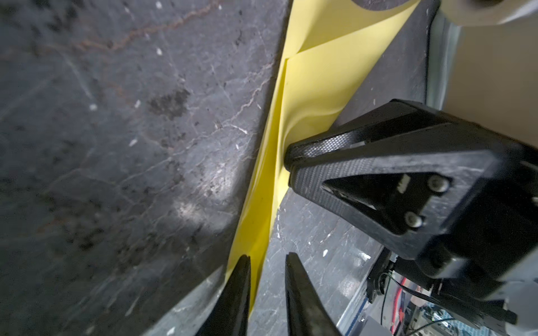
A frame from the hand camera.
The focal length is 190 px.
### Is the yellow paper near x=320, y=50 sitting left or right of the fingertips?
right

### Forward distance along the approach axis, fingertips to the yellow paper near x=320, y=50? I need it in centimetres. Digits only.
5.9

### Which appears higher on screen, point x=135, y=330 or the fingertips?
the fingertips

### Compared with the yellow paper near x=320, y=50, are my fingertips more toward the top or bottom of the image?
bottom

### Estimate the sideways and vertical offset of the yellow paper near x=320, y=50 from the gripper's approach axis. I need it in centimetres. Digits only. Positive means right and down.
(3.1, -9.1)

